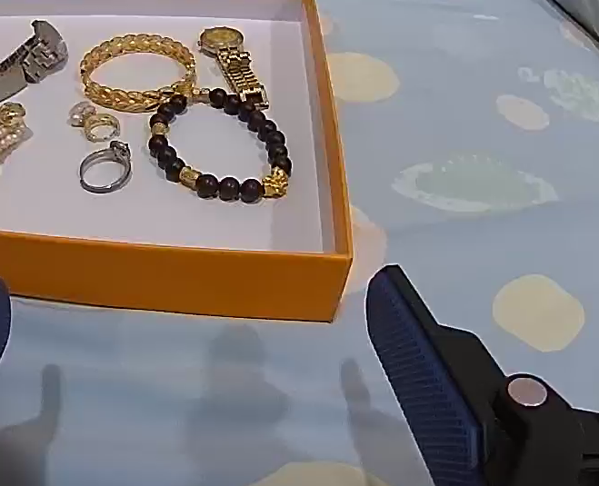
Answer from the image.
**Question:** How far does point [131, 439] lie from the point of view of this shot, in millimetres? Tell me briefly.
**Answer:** Point [131, 439] lies at roughly 143 millimetres from the camera.

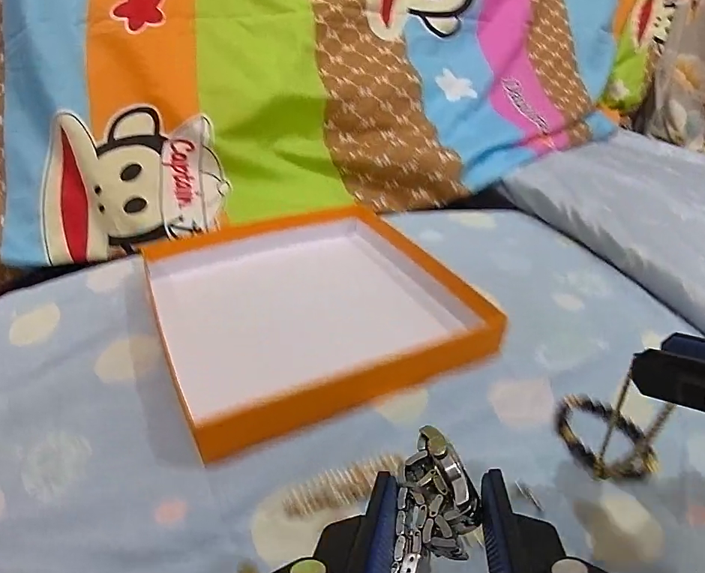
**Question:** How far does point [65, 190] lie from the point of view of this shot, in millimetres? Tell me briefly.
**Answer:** Point [65, 190] lies at roughly 416 millimetres from the camera.

